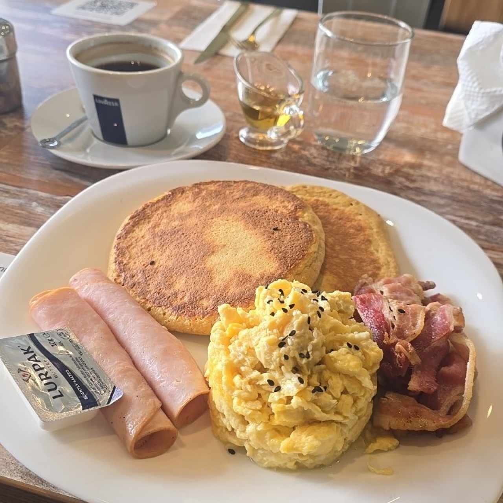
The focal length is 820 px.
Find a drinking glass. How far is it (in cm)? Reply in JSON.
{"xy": [357, 79], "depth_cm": 65.4}
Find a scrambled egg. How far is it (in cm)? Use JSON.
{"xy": [292, 376], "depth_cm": 41.4}
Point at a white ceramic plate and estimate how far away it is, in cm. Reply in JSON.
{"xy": [114, 157], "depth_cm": 59.4}
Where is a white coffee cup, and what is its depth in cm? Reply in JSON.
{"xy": [129, 89], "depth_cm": 58.0}
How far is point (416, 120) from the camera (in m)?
0.695
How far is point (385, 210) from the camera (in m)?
0.551
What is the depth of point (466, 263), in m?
0.508
